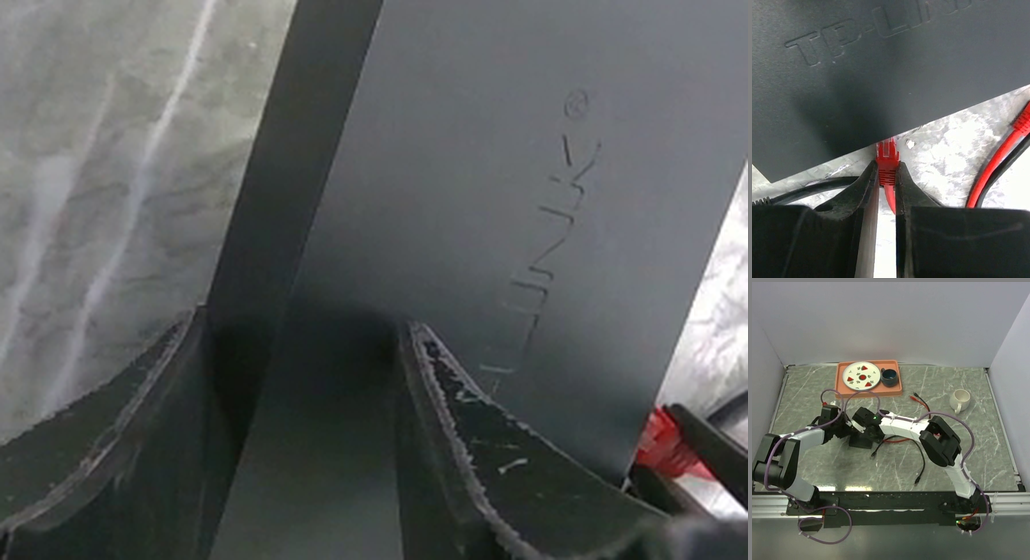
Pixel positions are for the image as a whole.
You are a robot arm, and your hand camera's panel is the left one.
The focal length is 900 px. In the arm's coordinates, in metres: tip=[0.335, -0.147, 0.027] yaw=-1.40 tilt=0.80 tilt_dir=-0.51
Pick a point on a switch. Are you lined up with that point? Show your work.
Switch: at (528, 138)
Spot straight below the gripper: (306, 341)
Error right in the picture ≈ 0.037 m
Error up in the picture ≈ 0.033 m
Picture right, in the arm's axes = (cos(yaw), sin(yaw)) = (cos(-1.40), sin(-1.40)) = (0.170, -0.985)
Picture up, in the arm's axes = (-sin(yaw), cos(yaw)) = (0.985, 0.170)
Move = error right × picture right + error up × picture up = 0.037 × (0.170, -0.985) + 0.033 × (0.985, 0.170) = (0.039, -0.031) m
New position = tip + move = (0.335, -0.147) + (0.039, -0.031) = (0.374, -0.178) m
Length of the move = √(0.039² + (-0.031)²) = 0.050 m
Lined up (within 0.02 m)? 0.050 ≥ 0.02, so no
